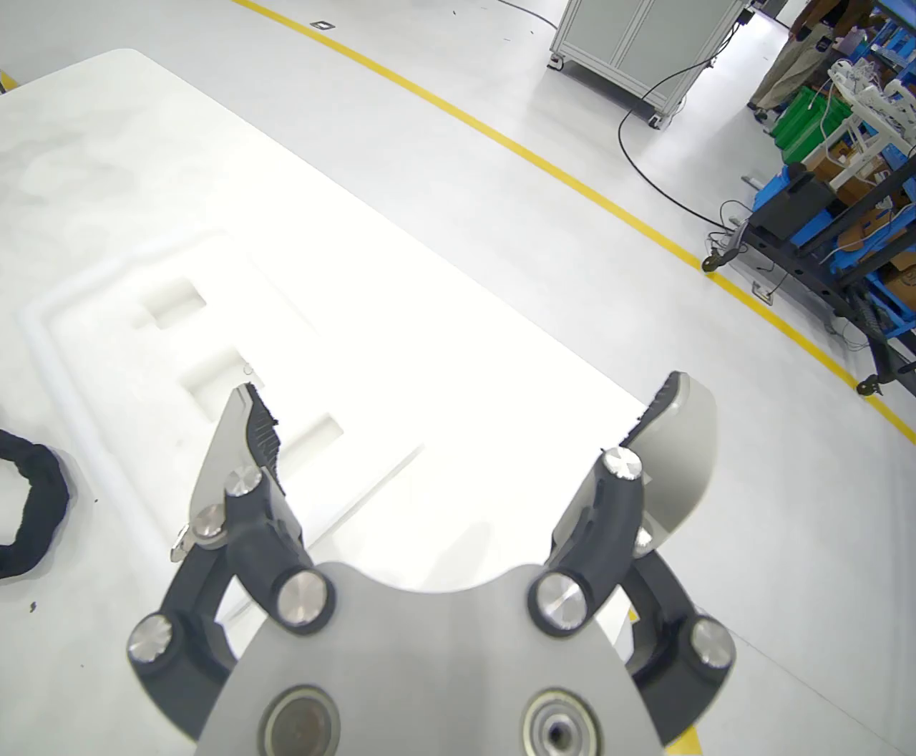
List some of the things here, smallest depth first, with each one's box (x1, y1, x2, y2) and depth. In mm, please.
1. white foam tray: [20, 229, 420, 575]; 269 mm
2. grey metal cabinet: [550, 0, 746, 127]; 1984 mm

